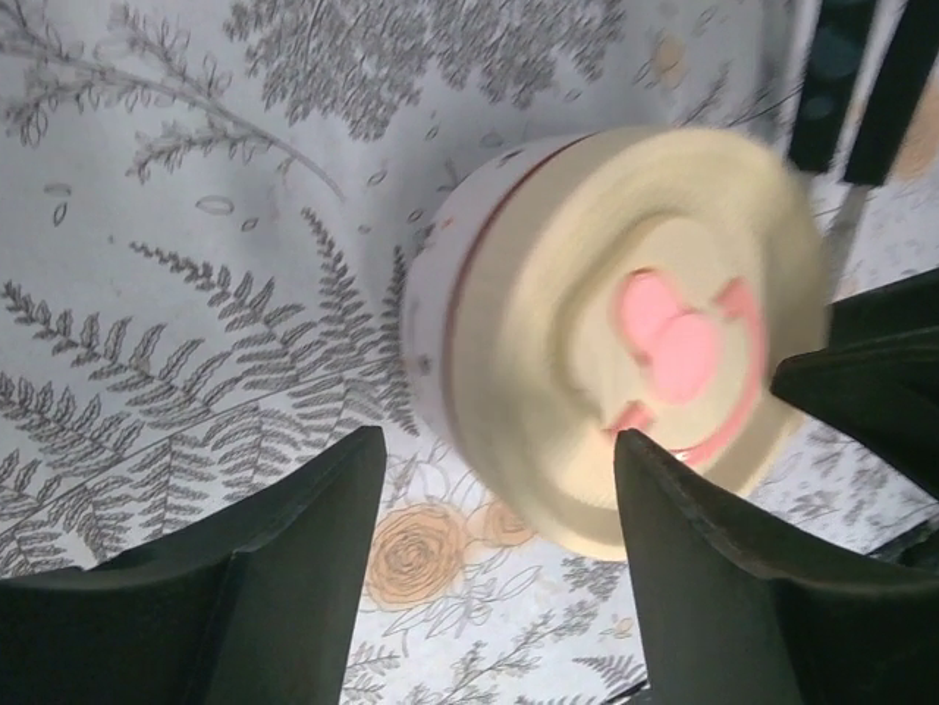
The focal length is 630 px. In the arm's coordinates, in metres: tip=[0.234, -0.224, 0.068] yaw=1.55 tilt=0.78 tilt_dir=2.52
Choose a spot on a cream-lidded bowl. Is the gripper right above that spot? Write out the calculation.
Cream-lidded bowl: at (616, 294)
Spot straight below the gripper: (500, 439)
Gap right in the picture ≈ 0.027 m
Gap up in the picture ≈ 0.033 m
Picture right, in the arm's axes = (cos(yaw), sin(yaw)) = (cos(1.55), sin(1.55)) = (0.021, 1.000)
Picture up, in the arm's axes = (-sin(yaw), cos(yaw)) = (-1.000, 0.021)
Move = gap right * picture right + gap up * picture up = 0.027 * (0.021, 1.000) + 0.033 * (-1.000, 0.021) = (-0.032, 0.028) m
Goal = tip + move = (0.234, -0.224) + (-0.032, 0.028) = (0.202, -0.196) m
Length of the move = sqrt((-0.032)^2 + 0.028^2) = 0.043 m
Lined up (within 0.02 m)? 0.043 >= 0.02, so no
